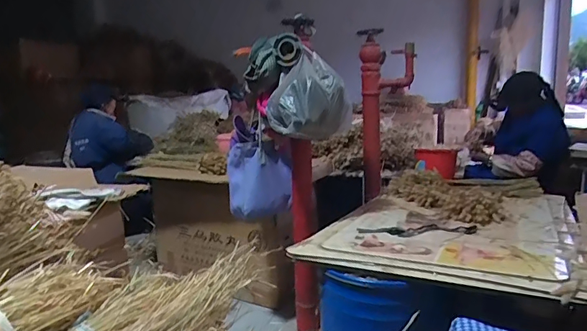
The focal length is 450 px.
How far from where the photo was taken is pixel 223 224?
2.071m

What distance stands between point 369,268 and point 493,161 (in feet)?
5.759

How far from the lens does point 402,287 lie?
1061mm

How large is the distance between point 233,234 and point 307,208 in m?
0.452

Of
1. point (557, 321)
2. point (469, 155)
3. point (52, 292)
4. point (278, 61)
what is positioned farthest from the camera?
point (469, 155)

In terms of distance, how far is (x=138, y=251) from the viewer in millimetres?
2731

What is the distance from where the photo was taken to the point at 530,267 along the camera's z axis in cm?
105.7

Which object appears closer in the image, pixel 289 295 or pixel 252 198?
pixel 252 198

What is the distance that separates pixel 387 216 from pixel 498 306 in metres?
0.626

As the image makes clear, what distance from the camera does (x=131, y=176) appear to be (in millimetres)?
2162

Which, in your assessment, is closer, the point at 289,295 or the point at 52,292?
the point at 52,292

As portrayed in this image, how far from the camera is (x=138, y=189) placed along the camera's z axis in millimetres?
1651

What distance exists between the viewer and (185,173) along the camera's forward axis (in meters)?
2.094

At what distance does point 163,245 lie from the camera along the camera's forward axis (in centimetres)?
219.5

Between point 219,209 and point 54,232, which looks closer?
point 54,232

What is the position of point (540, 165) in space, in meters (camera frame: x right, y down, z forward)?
(1.281, 0.002, 2.329)

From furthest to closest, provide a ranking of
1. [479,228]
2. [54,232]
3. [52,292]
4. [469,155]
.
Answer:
[469,155] → [479,228] → [54,232] → [52,292]

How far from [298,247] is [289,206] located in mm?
491

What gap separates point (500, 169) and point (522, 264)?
1.604 meters

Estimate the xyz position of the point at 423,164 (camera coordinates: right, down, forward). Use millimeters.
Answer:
(568, -5, 1967)

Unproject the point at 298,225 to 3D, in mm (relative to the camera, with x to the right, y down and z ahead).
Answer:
(22, 241, 1806)

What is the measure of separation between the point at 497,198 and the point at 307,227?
0.720 metres

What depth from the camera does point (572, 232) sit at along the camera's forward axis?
4.443 ft
